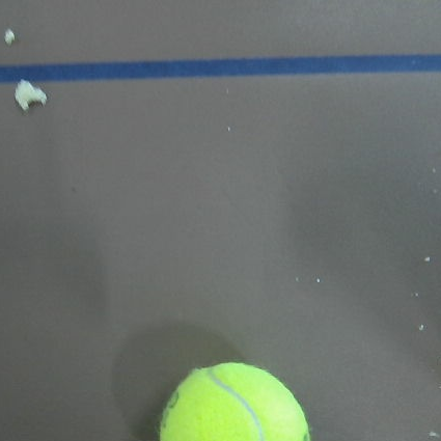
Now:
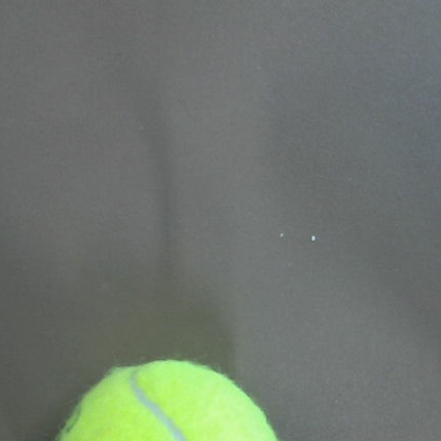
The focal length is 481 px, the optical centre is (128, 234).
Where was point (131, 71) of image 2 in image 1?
[193, 176]
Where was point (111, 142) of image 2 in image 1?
[182, 223]
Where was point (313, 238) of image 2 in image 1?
[318, 280]
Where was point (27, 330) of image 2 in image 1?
[131, 347]
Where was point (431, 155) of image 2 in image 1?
[393, 222]
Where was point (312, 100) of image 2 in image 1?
[312, 190]
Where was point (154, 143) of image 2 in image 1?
[210, 222]
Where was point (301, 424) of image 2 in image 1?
[316, 406]
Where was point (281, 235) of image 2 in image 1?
[296, 279]
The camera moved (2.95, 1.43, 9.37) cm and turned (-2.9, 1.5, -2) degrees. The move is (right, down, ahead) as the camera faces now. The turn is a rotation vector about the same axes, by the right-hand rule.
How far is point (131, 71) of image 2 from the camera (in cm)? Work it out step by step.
Same point in image 1: (193, 176)
Lens distortion: small
Corrected for the turn = (193, 176) rotated by (2.9, -1.5, 2) degrees = (183, 153)
Disparity in y = 153 - 71 = 82 px
Pixels from centre = 153 - 234 = -81 px
Depth = (focal length × move down - pixels from centre × move ahead) / disparity = (481 × 1.43 - (-81) × 9.37) / 82 = (687.83 - (-758.97)) / 82 = 1446.8 / 82 = 17.6 cm
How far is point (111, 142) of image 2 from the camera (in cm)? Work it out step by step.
Same point in image 1: (182, 223)
Lens distortion: small
Corrected for the turn = (182, 223) rotated by (2.9, -1.5, 2) degrees = (170, 200)
Disparity in x = 170 - 111 = 59 px
Pixels from centre = 170 - 128 = 42 px
Depth = (focal length × move right - pixels from centre × move ahead) / disparity = (481 × 2.95 - 42 × 9.37) / 59 = (1418.95 - 393.54) / 59 = 1025.41 / 59 = 17.4 cm
